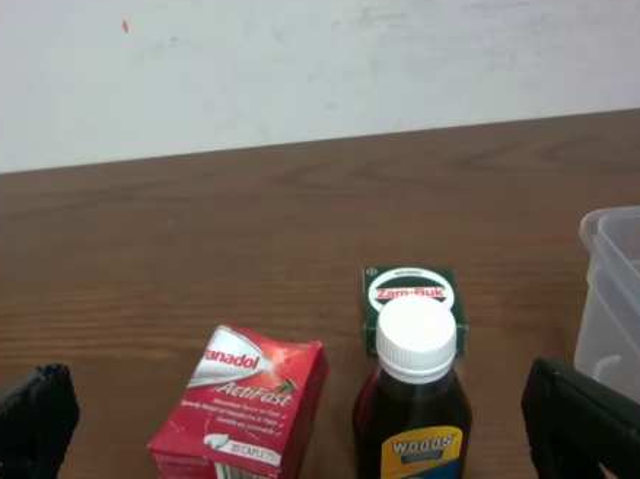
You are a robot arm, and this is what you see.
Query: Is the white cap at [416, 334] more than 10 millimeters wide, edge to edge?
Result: yes
